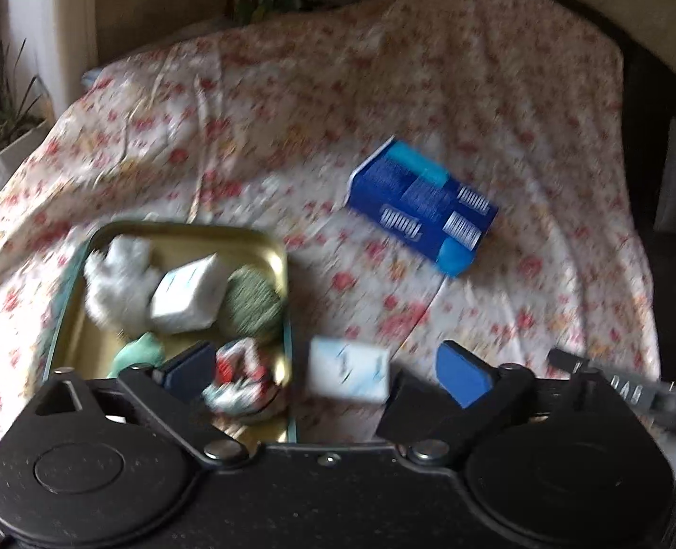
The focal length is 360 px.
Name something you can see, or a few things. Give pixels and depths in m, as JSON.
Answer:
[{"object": "small white pack", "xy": [349, 375], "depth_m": 0.298}, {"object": "tin", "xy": [193, 233], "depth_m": 0.339}, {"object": "cloth", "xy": [492, 95], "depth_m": 0.647}, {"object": "green plush", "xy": [138, 354], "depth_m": 0.225}]

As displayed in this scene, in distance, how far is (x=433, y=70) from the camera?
0.618 meters

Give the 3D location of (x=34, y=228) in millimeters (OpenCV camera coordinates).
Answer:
(-338, -48, 286)

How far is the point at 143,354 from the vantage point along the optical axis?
22.5 centimetres

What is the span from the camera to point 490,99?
642mm

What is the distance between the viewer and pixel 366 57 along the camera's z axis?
0.547 m

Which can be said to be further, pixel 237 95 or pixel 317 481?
pixel 237 95

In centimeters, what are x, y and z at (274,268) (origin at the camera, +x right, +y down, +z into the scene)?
(-6.3, -0.6, 34.9)

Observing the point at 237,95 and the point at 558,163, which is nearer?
the point at 237,95

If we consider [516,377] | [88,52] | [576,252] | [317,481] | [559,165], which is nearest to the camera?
[317,481]

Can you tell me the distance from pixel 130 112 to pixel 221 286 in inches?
10.32

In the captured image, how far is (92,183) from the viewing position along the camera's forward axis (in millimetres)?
318

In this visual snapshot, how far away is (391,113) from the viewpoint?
54.9 centimetres

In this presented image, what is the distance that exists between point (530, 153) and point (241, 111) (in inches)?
21.46

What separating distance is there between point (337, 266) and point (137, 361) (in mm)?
224

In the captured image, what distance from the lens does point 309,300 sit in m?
0.354

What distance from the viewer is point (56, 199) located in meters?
0.297

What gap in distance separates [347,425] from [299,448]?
0.255 metres
